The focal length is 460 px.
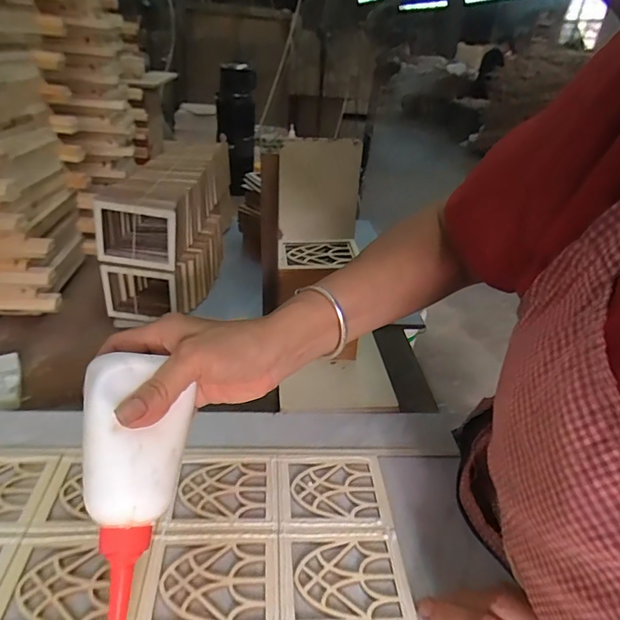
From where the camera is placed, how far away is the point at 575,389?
0.690 ft

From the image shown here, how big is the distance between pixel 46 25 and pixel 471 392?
1.477 meters

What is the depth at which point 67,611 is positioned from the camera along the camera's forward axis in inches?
11.10

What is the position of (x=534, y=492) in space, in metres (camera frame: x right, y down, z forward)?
(0.110, 0.090, 0.227)

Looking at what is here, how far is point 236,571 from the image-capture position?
1.024 ft

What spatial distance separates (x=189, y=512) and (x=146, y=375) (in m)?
0.128

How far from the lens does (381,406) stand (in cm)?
46.3

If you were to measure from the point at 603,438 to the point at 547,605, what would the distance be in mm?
100

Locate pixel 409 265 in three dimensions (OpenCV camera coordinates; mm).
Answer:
(77, -34, 359)

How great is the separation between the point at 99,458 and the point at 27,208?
1.346 ft

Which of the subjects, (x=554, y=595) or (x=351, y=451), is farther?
(x=351, y=451)

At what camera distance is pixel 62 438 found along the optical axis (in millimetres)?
396

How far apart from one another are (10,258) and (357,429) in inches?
16.93

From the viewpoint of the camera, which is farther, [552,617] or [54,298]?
[54,298]

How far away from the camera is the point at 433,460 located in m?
0.411

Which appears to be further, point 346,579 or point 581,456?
point 346,579

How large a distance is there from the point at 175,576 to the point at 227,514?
2.16 inches

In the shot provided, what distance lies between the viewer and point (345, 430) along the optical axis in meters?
0.437

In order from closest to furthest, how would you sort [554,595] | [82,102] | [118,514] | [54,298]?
[554,595]
[118,514]
[54,298]
[82,102]

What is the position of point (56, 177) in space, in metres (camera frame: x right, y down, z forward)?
(-0.333, -0.174, 0.607)

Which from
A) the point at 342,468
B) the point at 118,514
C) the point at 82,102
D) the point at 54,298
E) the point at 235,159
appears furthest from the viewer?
the point at 235,159

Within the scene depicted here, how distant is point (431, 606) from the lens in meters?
0.297

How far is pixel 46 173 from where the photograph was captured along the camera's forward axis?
0.585 m
